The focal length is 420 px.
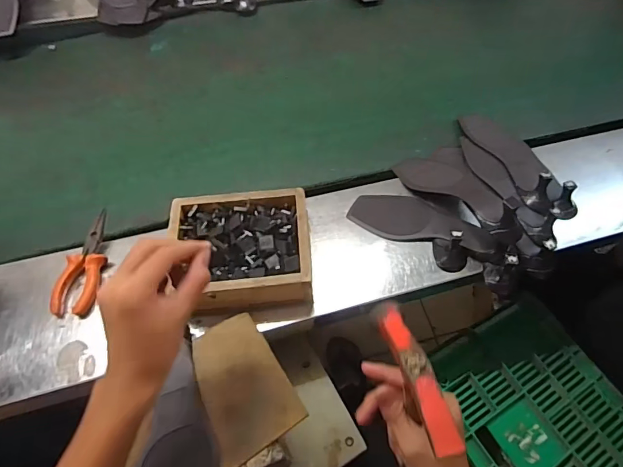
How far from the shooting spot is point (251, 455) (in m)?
0.460

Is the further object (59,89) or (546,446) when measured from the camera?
(59,89)

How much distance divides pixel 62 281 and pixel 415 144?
0.567m

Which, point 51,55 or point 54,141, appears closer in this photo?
point 54,141

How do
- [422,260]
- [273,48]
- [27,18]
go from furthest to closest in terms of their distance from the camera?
1. [27,18]
2. [273,48]
3. [422,260]

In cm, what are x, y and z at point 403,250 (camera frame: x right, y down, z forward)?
(13.6, 2.4, 60.5)

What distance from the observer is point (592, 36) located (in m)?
0.958

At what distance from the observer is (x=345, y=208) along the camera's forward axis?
0.658 metres

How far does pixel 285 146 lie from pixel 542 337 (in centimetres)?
58.7

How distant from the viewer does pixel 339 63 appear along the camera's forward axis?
0.838 metres

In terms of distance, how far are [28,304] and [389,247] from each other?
486 millimetres

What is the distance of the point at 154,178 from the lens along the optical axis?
0.748 m

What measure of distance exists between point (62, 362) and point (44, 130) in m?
0.461

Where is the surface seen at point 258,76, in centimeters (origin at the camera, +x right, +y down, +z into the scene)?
(-9.9, -31.1, 85.3)

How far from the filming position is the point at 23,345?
22.68 inches

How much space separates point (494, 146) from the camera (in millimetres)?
710

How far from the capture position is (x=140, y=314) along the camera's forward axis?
358 millimetres

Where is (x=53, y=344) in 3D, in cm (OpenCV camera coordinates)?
(-31.7, 13.8, 57.4)

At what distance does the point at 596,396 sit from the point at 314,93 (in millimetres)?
747

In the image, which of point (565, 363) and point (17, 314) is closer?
point (17, 314)

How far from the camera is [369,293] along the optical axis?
0.588 meters

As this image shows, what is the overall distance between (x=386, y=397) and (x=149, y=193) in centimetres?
52.7

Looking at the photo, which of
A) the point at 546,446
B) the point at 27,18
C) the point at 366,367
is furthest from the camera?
the point at 27,18
